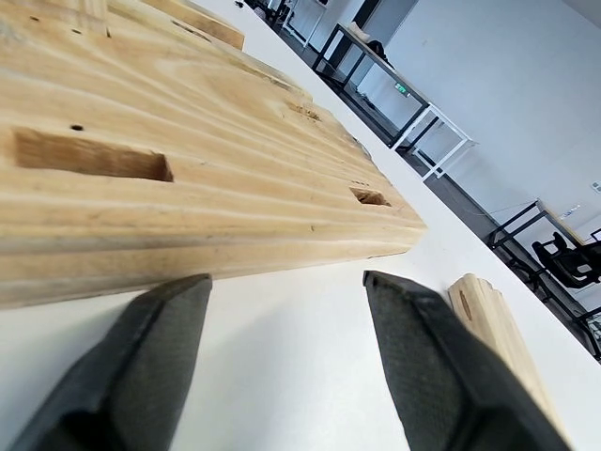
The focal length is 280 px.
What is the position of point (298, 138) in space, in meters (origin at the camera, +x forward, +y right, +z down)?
(0.174, 0.000, -0.065)

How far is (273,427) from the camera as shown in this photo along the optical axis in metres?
0.091

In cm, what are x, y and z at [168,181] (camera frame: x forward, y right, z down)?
(8.9, -4.0, -2.0)

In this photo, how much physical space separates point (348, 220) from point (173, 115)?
0.088 meters

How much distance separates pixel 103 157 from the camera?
3.34 inches

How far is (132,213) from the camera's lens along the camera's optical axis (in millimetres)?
74

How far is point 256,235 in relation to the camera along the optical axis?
99 millimetres

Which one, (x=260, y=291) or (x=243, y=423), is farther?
(x=260, y=291)

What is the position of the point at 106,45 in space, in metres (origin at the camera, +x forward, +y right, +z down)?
(0.116, -0.079, -0.082)

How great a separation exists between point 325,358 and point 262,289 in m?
0.039

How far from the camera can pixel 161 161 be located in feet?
0.309

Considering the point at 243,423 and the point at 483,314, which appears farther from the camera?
the point at 483,314

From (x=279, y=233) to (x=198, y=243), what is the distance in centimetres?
3.2

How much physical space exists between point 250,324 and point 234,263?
0.079 feet

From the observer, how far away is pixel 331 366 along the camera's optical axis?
0.383 ft

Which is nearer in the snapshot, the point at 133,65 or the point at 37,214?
the point at 37,214

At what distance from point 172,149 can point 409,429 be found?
108 mm

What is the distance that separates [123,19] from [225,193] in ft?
0.411

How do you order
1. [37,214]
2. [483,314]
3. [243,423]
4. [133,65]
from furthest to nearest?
1. [483,314]
2. [133,65]
3. [243,423]
4. [37,214]

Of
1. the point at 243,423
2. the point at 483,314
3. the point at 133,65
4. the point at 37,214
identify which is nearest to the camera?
the point at 37,214

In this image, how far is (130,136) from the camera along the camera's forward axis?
89 mm

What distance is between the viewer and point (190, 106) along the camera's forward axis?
0.124 m

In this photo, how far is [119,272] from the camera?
8.0cm
